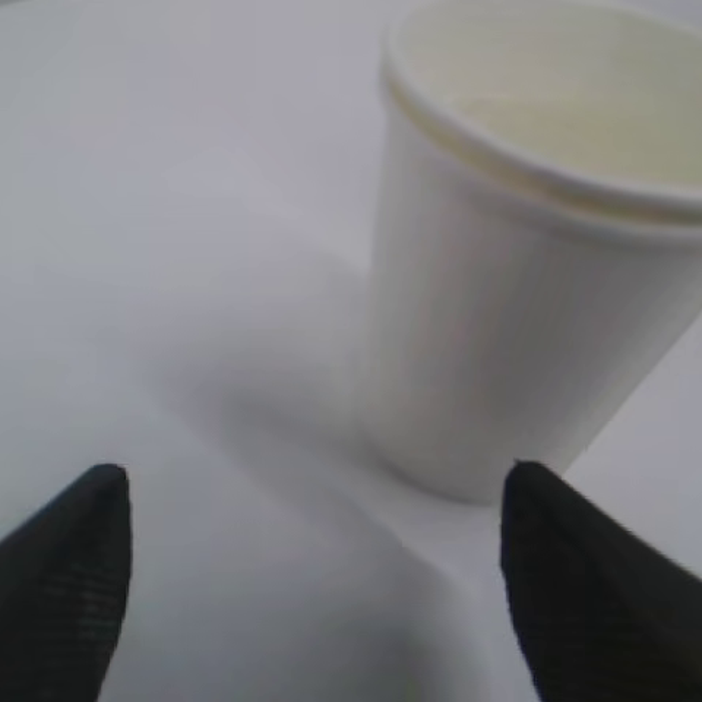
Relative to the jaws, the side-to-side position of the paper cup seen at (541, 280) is 32 millimetres to the right.
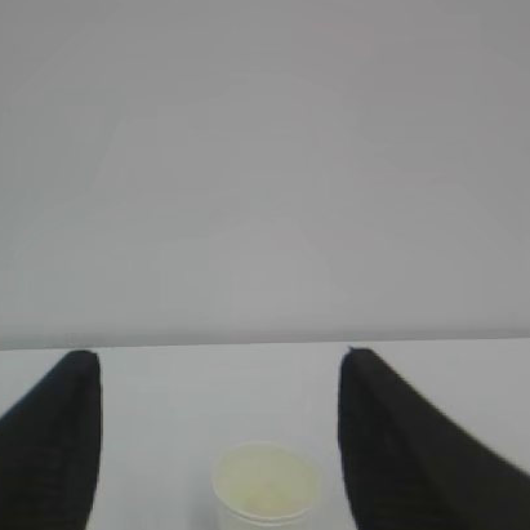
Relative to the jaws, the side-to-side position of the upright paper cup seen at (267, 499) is 39 millimetres to the right.
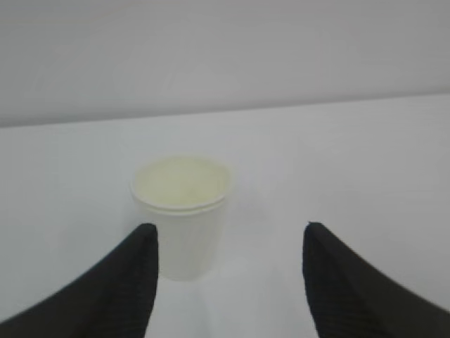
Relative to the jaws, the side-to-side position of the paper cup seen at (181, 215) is 32 millimetres to the left.
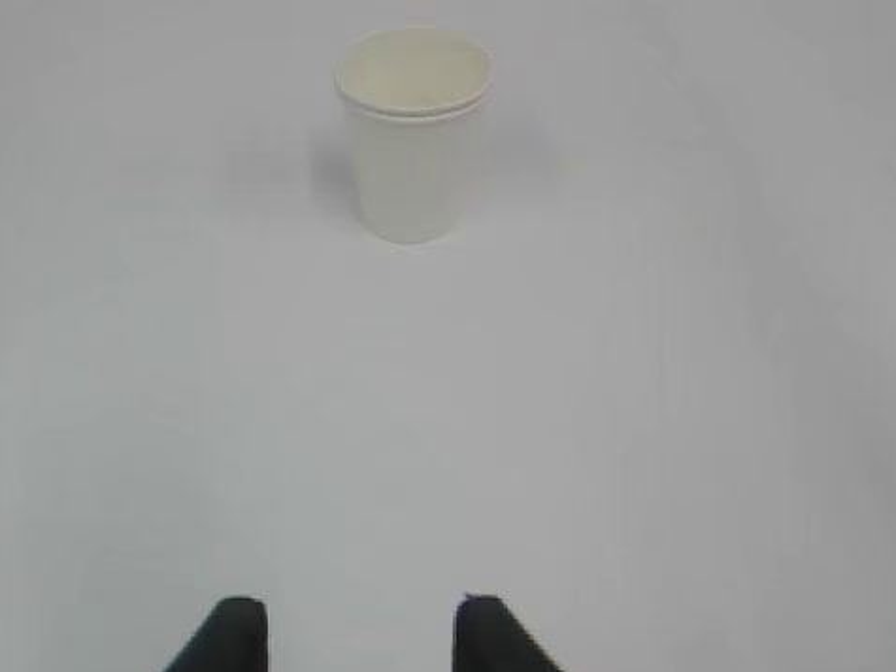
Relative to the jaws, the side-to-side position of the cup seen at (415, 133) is 28 millimetres to the right.
